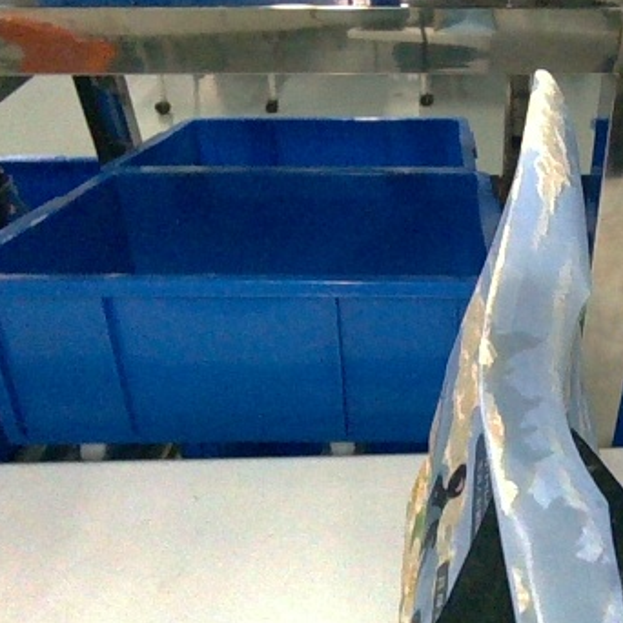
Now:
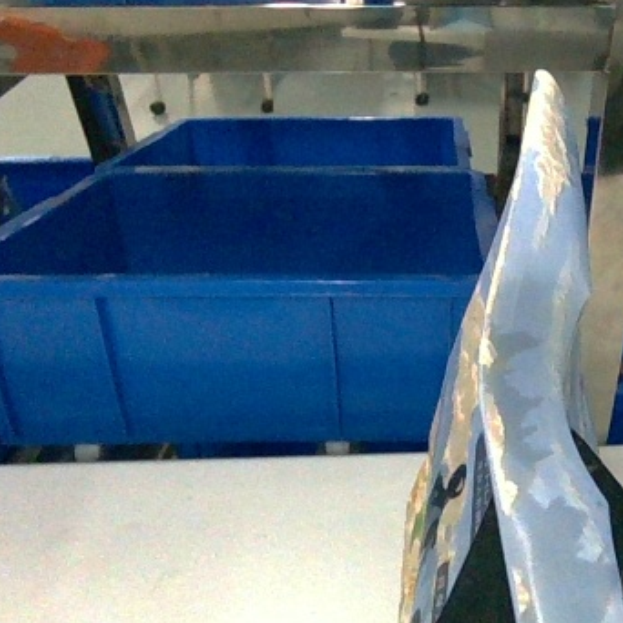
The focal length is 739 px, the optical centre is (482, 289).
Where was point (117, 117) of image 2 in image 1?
[123, 117]
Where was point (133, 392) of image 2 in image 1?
[139, 392]
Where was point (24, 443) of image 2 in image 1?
[30, 442]
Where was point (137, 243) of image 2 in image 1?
[143, 242]
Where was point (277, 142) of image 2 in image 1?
[282, 143]
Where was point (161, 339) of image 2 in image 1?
[167, 339]
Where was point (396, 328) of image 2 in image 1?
[401, 329]
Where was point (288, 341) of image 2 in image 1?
[294, 341]
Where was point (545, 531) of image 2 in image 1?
on the gripper
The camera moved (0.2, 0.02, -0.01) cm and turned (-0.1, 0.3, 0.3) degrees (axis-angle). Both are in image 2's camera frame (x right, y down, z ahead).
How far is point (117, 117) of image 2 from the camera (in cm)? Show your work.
Same point in image 1: (123, 117)
Lens distortion: small
With the camera's turn undone = (123, 117) rotated by (0.1, -0.3, -0.3) degrees = (117, 117)
Parallax in x = 117 - 117 = 0 px, too small to triangulate
Estimated depth ≈ 115.9 cm
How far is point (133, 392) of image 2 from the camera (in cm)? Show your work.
Same point in image 1: (139, 392)
Lens distortion: small
With the camera's turn undone = (139, 392) rotated by (0.1, -0.3, -0.3) degrees = (135, 393)
Parallax in x = 135 - 133 = 2 px, too small to triangulate
Estimated depth ≈ 63.1 cm
